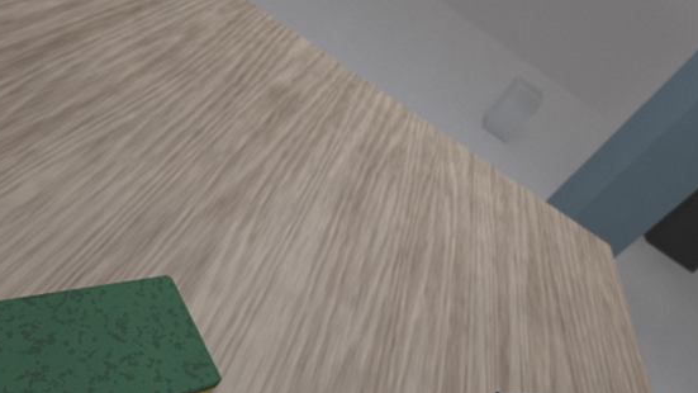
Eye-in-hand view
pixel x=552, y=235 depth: 701 mm
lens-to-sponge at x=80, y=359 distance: 258 mm
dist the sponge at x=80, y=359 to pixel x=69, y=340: 11 mm
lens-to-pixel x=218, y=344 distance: 335 mm
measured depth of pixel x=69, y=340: 261 mm
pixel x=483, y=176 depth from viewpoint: 715 mm
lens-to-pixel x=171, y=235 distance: 376 mm
